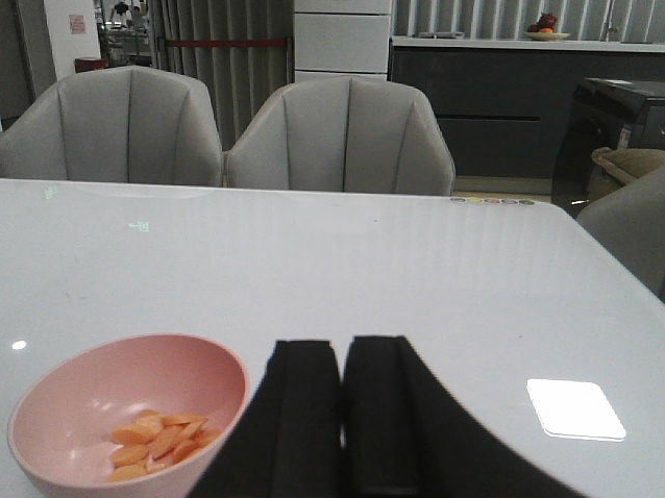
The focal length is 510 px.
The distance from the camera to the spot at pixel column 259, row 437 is 8.0 cm.
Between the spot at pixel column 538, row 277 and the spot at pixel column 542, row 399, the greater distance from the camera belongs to the spot at pixel column 538, row 277.
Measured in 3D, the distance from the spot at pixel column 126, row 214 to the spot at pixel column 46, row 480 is 55.6 cm.
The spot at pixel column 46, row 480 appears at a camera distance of 25.5 cm.
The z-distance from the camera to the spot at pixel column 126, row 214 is 76.0 cm.
